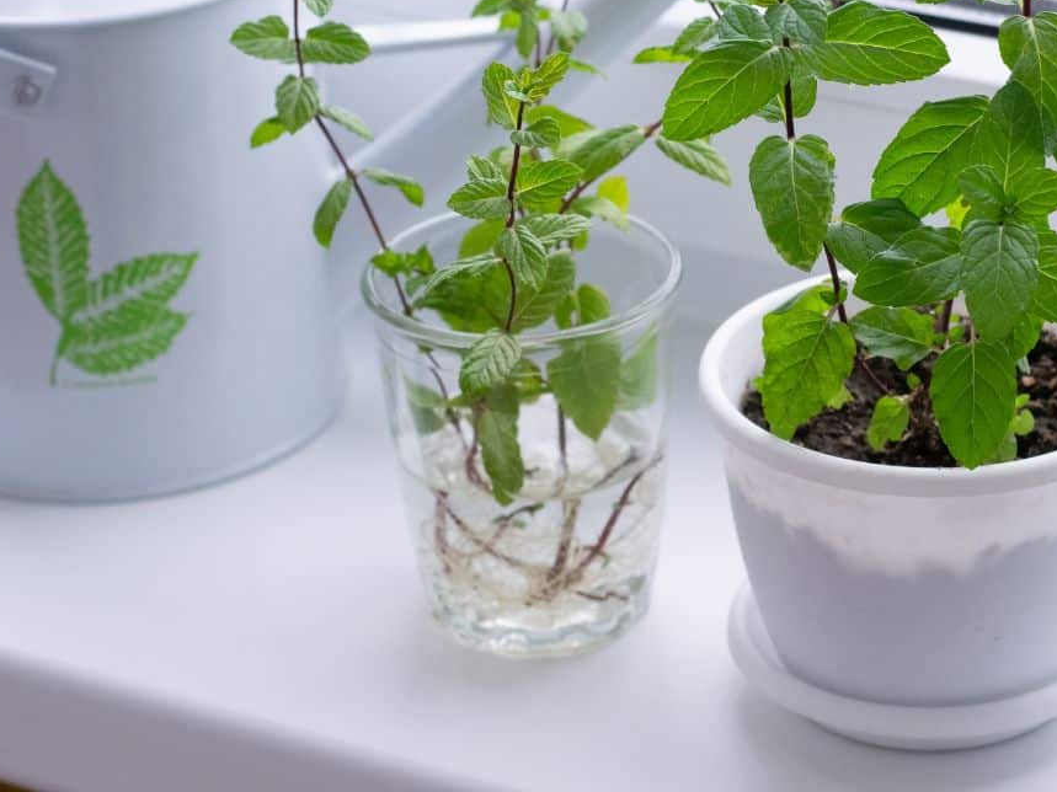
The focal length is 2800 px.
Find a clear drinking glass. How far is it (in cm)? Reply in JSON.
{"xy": [567, 471], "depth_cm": 79.5}
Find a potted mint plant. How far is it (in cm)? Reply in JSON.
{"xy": [929, 325], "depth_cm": 70.9}
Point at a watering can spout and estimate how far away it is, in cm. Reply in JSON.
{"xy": [603, 43], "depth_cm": 81.9}
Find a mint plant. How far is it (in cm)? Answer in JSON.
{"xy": [930, 158], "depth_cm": 66.7}
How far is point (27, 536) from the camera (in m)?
0.836
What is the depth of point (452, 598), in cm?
79.1
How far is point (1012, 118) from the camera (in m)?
0.646
